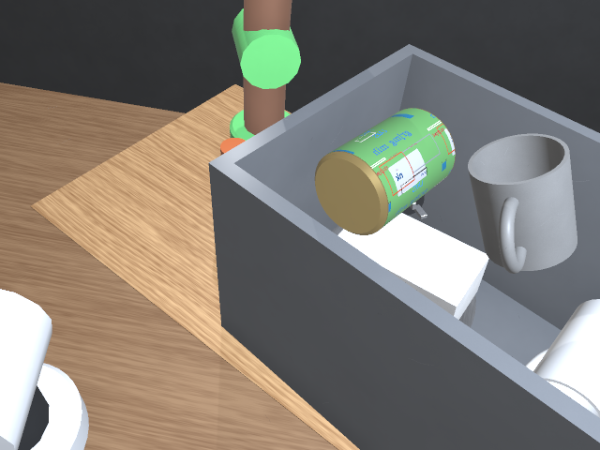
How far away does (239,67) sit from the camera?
3.712 feet

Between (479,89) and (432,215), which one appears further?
(432,215)

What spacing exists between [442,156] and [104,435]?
38.1 centimetres

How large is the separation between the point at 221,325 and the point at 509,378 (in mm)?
330

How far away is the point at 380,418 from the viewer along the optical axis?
0.43m

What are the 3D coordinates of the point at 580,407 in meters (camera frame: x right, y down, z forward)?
(0.149, 0.097, 0.293)

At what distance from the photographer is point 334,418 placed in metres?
0.49

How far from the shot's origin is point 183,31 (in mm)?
1097

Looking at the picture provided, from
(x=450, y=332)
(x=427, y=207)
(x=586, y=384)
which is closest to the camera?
(x=450, y=332)

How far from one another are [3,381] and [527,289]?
0.49m

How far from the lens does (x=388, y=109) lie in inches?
22.05

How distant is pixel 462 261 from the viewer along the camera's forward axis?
0.45 metres

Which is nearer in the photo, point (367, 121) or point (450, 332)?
point (450, 332)

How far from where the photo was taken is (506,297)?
61.2 centimetres

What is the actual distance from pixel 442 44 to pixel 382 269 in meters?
0.79

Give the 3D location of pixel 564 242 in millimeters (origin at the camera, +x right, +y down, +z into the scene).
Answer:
(198, 13, 413)

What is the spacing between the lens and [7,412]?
1.196ft
